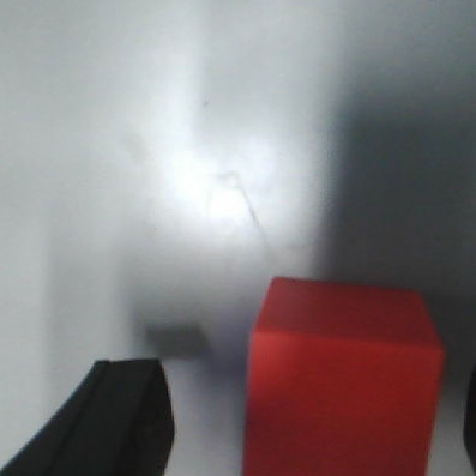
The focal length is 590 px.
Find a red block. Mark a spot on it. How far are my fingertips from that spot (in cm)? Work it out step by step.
Where the fingertips would meet: pixel (308, 394), depth ≈ 12.0 cm
Red block: pixel (347, 359), depth ≈ 10.7 cm
Ahead = object depth - fingertip depth = 10.7 - 12.0 = -1.3 cm
Right of the fingertips ≈ 0.7 cm
Down from the fingertips ≈ -1.0 cm
Total distance = sqrt(ahead^2 + right^2 + down^2) = sqrt((-1.3)^2 + 0.7^2 + (-1.0)^2) = 1.8 cm
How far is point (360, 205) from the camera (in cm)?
13.7
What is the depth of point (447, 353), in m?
0.143
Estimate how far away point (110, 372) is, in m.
0.116
